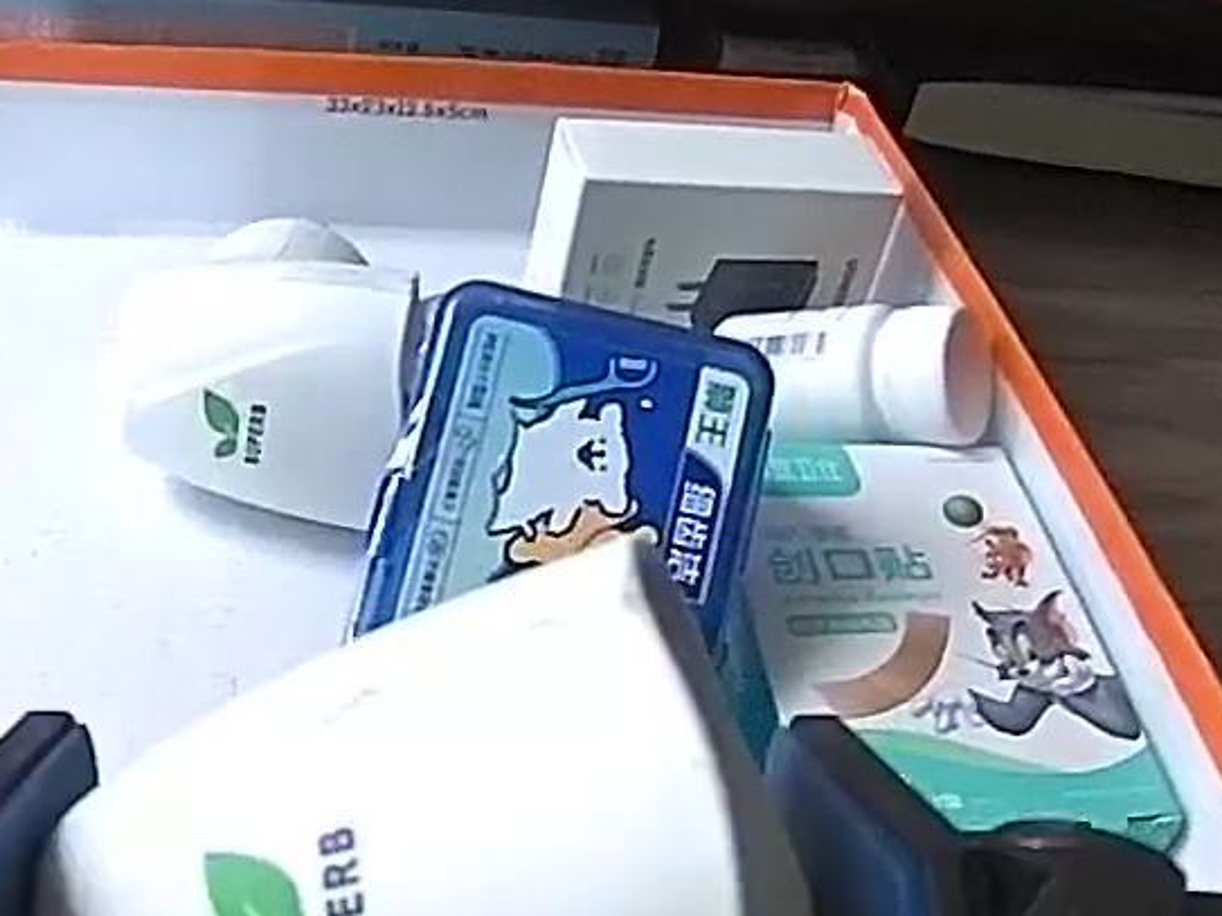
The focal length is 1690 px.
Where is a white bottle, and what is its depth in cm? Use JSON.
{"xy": [863, 363], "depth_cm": 33.8}
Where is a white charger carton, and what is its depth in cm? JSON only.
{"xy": [728, 217], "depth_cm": 36.0}
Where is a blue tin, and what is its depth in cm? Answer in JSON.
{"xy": [581, 487], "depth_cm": 27.2}
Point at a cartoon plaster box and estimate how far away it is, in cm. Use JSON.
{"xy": [986, 656], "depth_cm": 28.8}
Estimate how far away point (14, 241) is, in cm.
40.9
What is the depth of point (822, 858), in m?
0.122
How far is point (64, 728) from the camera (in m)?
0.138
